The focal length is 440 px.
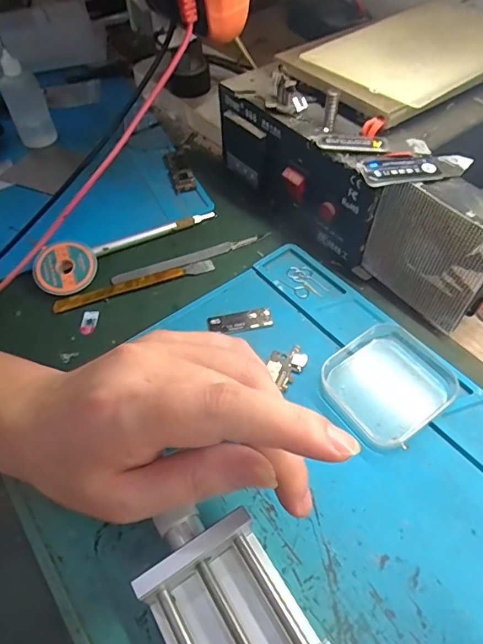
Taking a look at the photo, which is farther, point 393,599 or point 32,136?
point 32,136

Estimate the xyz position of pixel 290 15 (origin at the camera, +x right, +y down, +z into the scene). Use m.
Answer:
(0.057, -0.356, 0.514)

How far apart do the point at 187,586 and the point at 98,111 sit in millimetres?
466

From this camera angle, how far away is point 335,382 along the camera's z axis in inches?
10.72

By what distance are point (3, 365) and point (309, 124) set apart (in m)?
0.237

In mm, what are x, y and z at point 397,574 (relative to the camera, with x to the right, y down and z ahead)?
(74, 120, 210)

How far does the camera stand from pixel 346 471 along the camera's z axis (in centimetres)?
24.0

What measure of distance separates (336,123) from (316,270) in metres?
0.101

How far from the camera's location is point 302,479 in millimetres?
175

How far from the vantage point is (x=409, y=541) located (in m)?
0.218

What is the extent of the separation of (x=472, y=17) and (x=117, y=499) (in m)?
0.424

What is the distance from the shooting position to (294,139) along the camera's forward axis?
0.298 meters

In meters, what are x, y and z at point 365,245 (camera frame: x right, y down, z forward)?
(0.085, -0.053, 0.305)

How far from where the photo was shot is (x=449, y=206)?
9.45 inches

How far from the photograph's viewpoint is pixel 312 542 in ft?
0.721

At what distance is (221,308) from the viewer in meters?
0.313

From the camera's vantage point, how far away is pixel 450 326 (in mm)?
284

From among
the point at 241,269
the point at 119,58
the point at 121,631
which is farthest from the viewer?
the point at 119,58

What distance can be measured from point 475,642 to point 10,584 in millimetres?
218

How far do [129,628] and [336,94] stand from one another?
309 mm

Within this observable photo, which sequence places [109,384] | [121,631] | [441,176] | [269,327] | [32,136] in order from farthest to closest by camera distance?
[32,136], [269,327], [441,176], [121,631], [109,384]

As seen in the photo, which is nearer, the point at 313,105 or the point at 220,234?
the point at 313,105

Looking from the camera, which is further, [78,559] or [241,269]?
[241,269]
